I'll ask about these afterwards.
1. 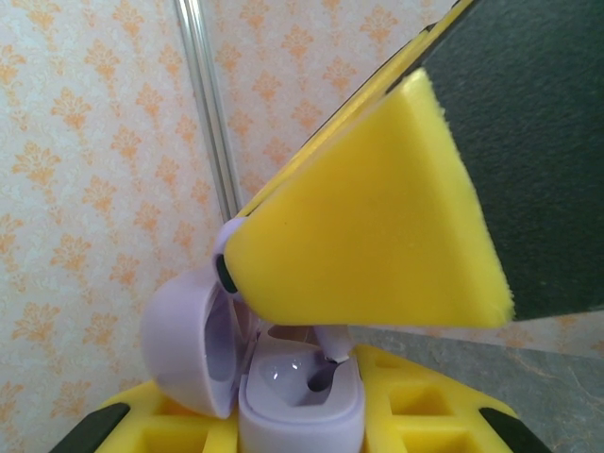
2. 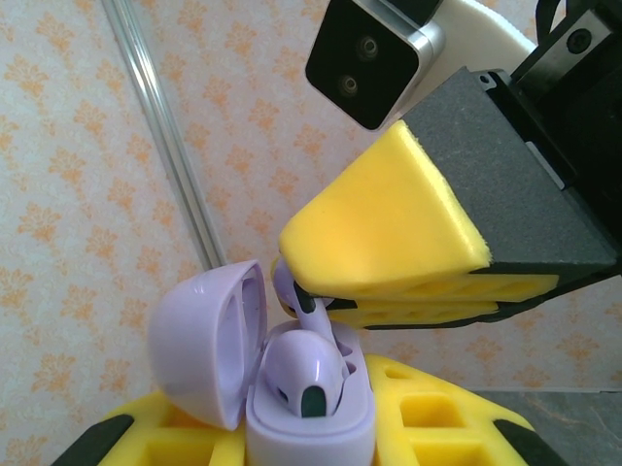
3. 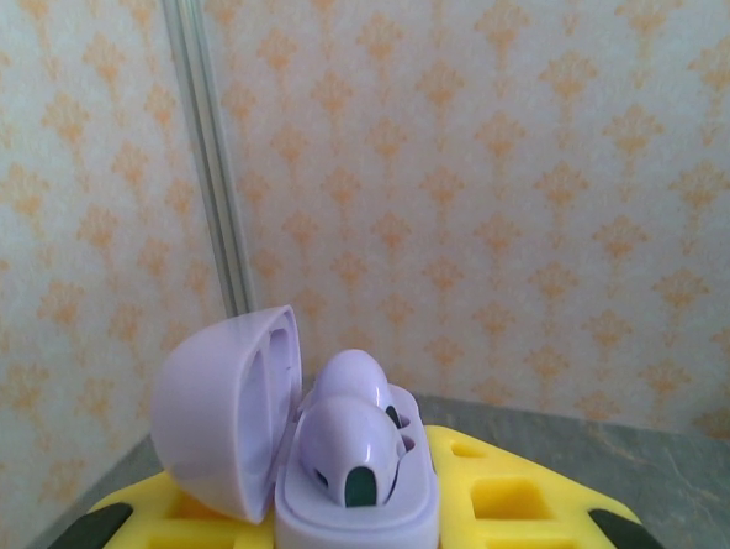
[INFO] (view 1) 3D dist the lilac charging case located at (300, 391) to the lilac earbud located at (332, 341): 11 mm
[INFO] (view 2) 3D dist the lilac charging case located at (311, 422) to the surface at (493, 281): 50 mm
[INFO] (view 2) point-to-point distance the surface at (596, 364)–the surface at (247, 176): 672 mm
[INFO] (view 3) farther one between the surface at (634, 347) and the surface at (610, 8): The surface at (634, 347)
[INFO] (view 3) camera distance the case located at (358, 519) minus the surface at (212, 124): -631 mm
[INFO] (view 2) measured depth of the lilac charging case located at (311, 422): 54 mm
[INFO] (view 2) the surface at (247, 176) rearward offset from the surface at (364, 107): 551 mm
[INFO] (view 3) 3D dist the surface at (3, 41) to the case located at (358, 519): 575 mm
